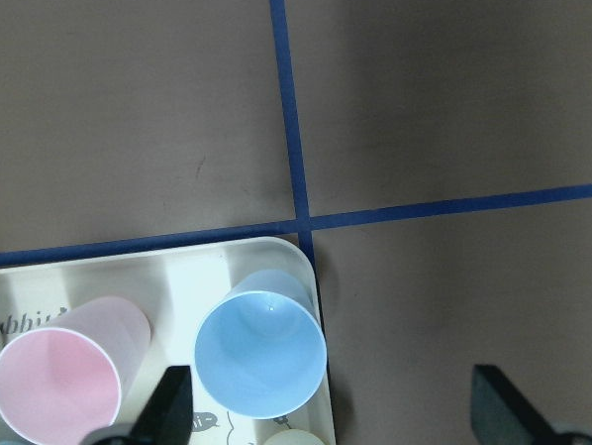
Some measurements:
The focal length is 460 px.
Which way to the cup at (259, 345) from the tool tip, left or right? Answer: Left!
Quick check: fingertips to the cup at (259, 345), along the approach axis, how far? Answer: 16.9 cm ahead.
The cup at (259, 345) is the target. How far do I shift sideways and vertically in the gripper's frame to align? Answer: It's 4.3 cm left and 6.1 cm down in the gripper's frame.
